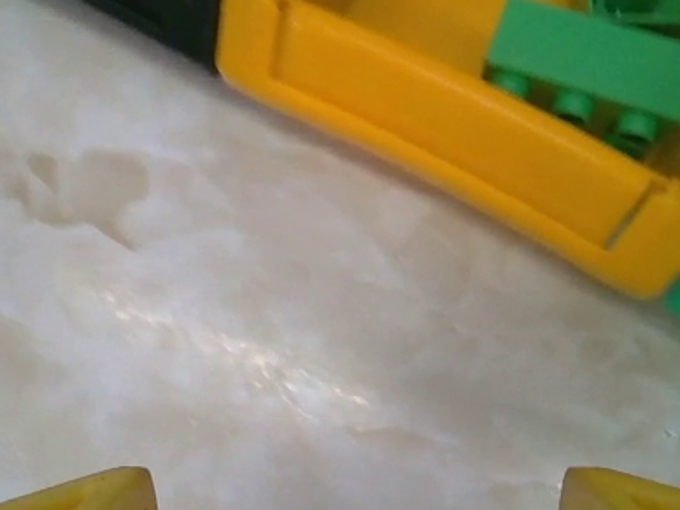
Q1. How far back from the lens is the spot at <446, 339>?
A1. 18.7 centimeters.

Q2. I need to know: is the spot at <673, 256> nearer the camera than the spot at <48, 18> is? Answer yes or no.
A2. Yes.

Q3. How far do you reckon the spot at <673, 256> is from the spot at <77, 453>?
A3. 16.1 centimeters.

Q4. Taking depth into account, what's the distance between the spot at <92, 102> and the spot at <95, 218>?
A4. 3.7 centimeters.

Q5. Please compute the straight-line distance between the spot at <48, 18> and the spot at <225, 251>.
A5. 9.9 centimeters.

Q6. Camera-to-spot at <92, 102> range?
A6. 21.3 centimeters.

Q7. What distance separates the spot at <95, 218> from the camera?
A7. 20.6 centimeters.

Q8. distance camera the spot at <225, 251>
A8. 19.9 centimeters.

